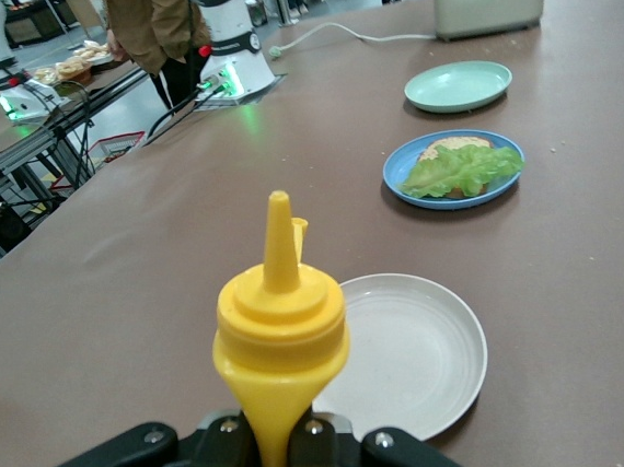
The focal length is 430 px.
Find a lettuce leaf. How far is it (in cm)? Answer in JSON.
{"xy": [465, 168], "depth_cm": 58.4}
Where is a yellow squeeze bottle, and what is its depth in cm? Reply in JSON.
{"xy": [282, 339], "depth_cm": 11.2}
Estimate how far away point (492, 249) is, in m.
0.511
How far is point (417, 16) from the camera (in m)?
1.327
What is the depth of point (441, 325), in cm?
43.4
